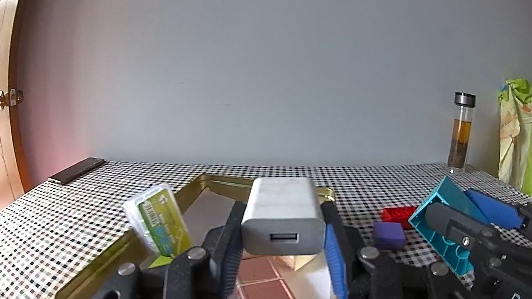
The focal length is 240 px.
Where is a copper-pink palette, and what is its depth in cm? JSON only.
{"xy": [264, 286], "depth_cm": 17.9}
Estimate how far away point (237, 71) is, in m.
0.499
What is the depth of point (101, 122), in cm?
50.4
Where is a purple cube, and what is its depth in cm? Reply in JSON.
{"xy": [389, 234], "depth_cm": 26.0}
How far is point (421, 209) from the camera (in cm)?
13.8
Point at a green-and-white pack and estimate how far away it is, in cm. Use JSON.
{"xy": [158, 220], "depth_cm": 19.6}
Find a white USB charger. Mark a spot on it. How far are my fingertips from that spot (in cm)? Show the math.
Where the fingertips would meet: at (282, 209), depth: about 13.1 cm
White USB charger: at (282, 216), depth: about 9.9 cm
Ahead = object depth - fingertip depth = 9.9 - 13.1 = -3.2 cm
Right of the fingertips: about 0.0 cm
Down from the fingertips: about -0.5 cm
Distance = sqrt(ahead^2 + right^2 + down^2) = sqrt((-3.2)^2 + 0.0^2 + (-0.5)^2) = 3.2 cm
